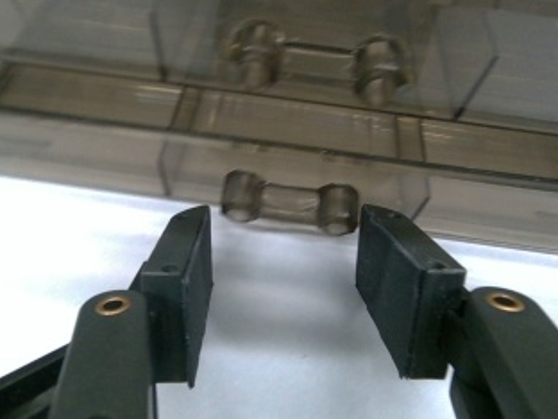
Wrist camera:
Operator: how far past point [170, 310] is point [467, 239], depth-wise
A) 1.0 in
B) 1.9 in
Robot: B
Operator: how far past point [415, 307] is point [208, 376], depth-wise
A) 2.1 in
B) 0.3 in
C) 0.5 in
D) 1.0 in
Robot: D
Operator: Find the depth of point [281, 190].
A) 3.6 in
B) 1.5 in
C) 2.4 in
D) 5.5 in
Robot: A
Operator: Checking: how far is point [358, 58] from my camera right now?
A) 21.6 in
B) 11.3 in
C) 3.1 in
D) 5.9 in
Robot: C
Operator: At what distance from the camera does point [292, 194] appear?
A) 3.6 in
B) 2.2 in
C) 1.3 in
Robot: A
Operator: Determine the distance from point [170, 310] to point [292, 194].
A) 1.6 in
B) 0.8 in
Robot: A
Operator: Straight-line distance, point [415, 307] to point [467, 239]?
A) 2.1 in
B) 0.5 in
C) 1.0 in
Robot: A
